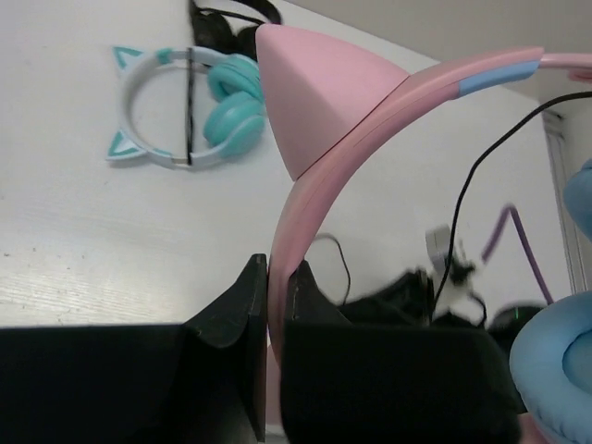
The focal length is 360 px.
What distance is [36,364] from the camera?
3.2 centimetres

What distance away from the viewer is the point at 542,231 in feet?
2.265

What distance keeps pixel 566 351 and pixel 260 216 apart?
39.9cm

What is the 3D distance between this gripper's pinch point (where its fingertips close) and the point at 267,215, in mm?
368

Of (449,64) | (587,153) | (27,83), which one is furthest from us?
(587,153)

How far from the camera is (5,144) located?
17.01 inches

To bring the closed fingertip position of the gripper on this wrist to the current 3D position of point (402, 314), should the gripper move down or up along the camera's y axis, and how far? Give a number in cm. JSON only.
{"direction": "down", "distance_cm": 7.0}

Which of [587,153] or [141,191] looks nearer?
[141,191]

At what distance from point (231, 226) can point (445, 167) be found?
408 mm

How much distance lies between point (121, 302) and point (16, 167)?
0.674 ft

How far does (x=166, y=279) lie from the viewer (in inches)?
17.52

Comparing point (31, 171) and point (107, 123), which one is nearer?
point (31, 171)

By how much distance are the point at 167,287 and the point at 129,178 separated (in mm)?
151

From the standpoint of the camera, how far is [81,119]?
47.1 centimetres

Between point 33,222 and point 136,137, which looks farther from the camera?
point 136,137

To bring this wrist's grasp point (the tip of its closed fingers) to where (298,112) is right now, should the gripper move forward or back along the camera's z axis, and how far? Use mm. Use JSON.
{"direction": "back", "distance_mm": 36}

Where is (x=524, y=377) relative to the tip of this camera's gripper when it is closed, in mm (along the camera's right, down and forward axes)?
(104, 49, 5)

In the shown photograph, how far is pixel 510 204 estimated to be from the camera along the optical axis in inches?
26.91

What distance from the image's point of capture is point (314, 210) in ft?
0.377

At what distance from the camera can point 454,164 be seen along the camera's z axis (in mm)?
668

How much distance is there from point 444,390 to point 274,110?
0.348ft

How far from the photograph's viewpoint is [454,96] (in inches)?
4.10

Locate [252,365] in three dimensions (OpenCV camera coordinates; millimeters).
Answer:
(-9, 27, 71)

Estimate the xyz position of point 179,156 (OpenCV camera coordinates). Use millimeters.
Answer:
(-150, -88, 467)

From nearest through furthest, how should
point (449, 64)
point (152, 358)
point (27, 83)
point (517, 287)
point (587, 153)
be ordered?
point (152, 358) < point (449, 64) < point (27, 83) < point (517, 287) < point (587, 153)

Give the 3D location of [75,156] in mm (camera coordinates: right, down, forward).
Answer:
(-278, -87, 454)

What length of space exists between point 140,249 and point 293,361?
45.6 cm
